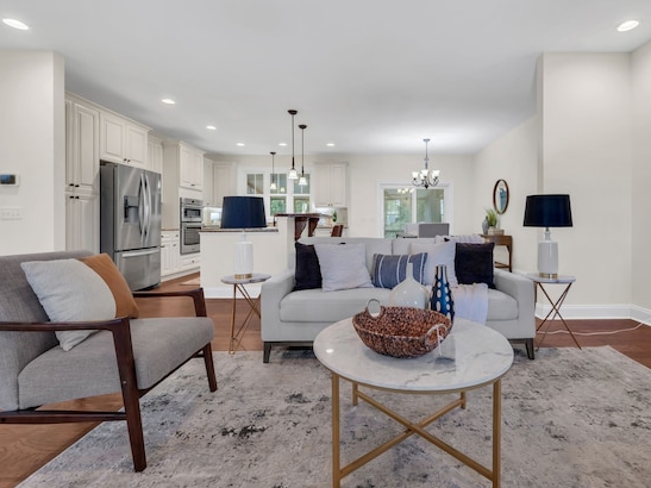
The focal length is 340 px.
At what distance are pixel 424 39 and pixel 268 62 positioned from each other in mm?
1542

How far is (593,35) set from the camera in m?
2.94

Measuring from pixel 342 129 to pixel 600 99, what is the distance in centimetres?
349

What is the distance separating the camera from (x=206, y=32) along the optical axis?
2999mm

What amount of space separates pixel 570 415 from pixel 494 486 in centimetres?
82

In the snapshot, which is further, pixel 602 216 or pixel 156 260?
pixel 156 260

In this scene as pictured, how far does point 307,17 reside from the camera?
9.01 feet

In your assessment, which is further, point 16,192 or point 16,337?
point 16,192

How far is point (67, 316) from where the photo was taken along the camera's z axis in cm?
146

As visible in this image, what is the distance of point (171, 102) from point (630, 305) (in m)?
5.82

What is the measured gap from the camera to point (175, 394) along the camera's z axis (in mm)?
2001

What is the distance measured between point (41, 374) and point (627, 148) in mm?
4712

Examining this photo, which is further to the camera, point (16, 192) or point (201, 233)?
point (201, 233)

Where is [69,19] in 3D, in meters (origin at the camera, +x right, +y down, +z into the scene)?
(-2.08, -1.83, 2.88)

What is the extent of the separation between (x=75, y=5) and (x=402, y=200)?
6496 mm

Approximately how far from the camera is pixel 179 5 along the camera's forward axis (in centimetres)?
263

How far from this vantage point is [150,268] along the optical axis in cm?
518

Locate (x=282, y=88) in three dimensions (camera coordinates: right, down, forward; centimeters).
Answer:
(-51, -187, 415)

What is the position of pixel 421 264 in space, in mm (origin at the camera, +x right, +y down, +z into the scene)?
(743, 159, 2614)

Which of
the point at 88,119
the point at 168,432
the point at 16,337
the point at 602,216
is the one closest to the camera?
the point at 16,337

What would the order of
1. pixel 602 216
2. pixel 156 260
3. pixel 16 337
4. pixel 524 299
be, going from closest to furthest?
pixel 16 337 → pixel 524 299 → pixel 602 216 → pixel 156 260

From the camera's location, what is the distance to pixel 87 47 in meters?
3.30

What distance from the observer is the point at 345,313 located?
2.40 m
